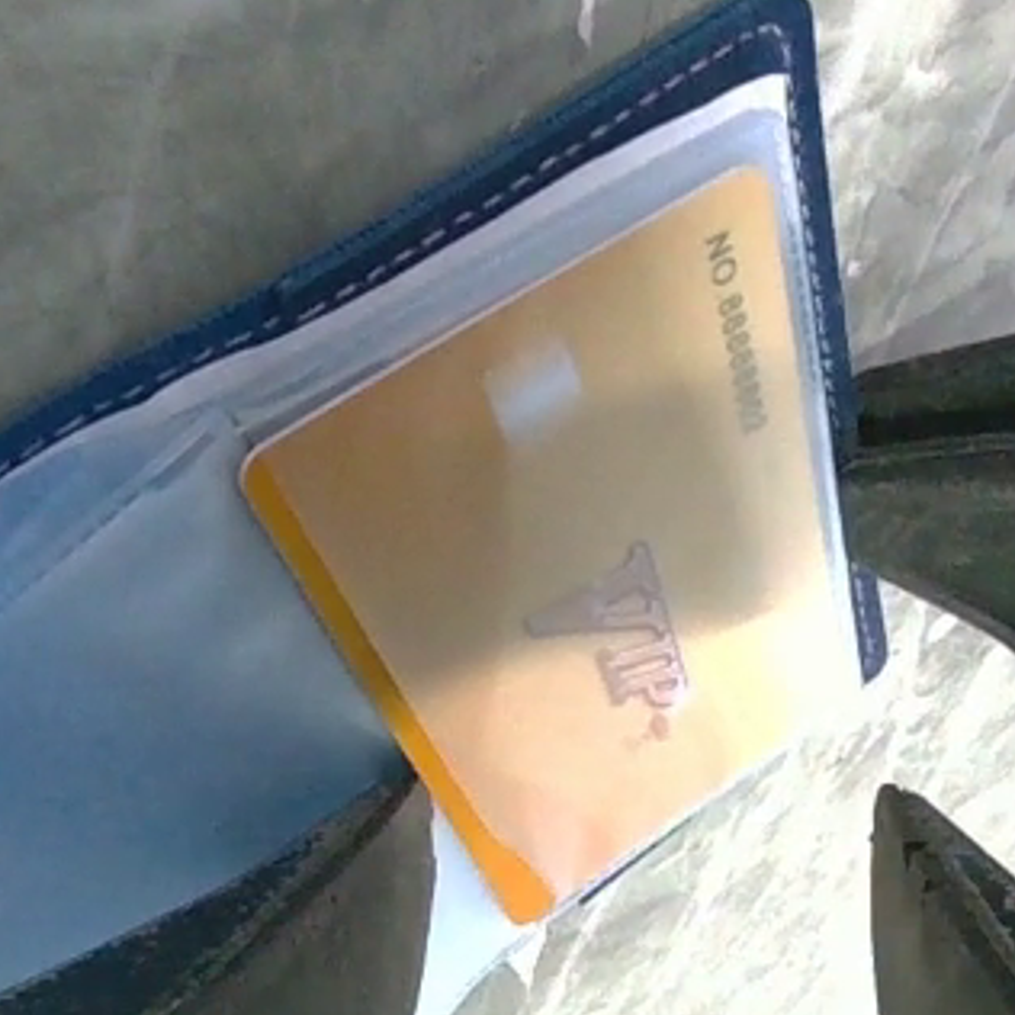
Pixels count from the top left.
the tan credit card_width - 2.3 in.
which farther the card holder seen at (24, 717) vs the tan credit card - The tan credit card.
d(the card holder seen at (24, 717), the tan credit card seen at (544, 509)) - 2.0 in.
